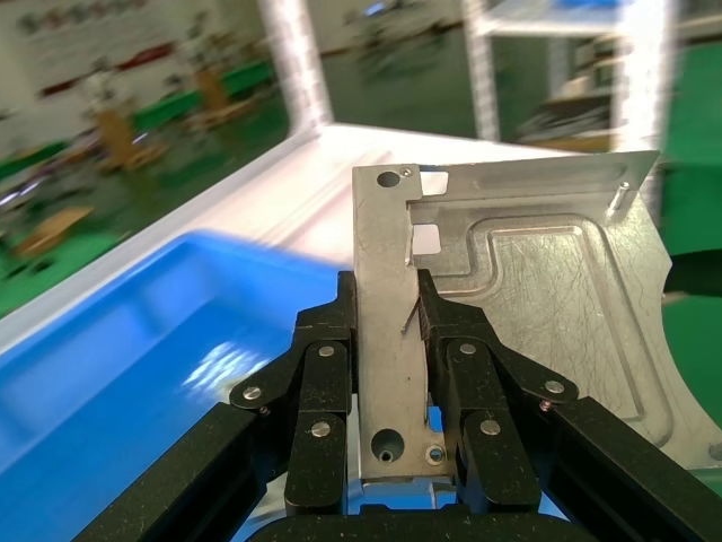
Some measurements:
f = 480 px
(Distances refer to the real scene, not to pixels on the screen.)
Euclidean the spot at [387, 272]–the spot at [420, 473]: 6.2 cm
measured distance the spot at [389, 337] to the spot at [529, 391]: 4.9 cm
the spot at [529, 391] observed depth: 10.8 cm
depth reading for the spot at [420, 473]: 12.6 cm
